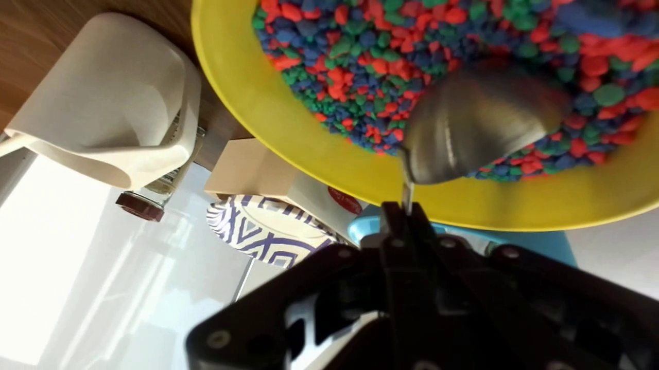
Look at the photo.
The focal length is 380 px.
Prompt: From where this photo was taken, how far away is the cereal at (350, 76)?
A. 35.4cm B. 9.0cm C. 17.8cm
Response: C

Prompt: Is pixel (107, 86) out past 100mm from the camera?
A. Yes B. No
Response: A

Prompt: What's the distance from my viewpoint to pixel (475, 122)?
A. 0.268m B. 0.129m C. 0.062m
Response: B

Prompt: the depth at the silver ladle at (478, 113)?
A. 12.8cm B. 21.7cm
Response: A

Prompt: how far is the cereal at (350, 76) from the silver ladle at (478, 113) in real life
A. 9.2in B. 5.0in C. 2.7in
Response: C

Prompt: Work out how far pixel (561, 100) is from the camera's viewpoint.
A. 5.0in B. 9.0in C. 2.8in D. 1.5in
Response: A

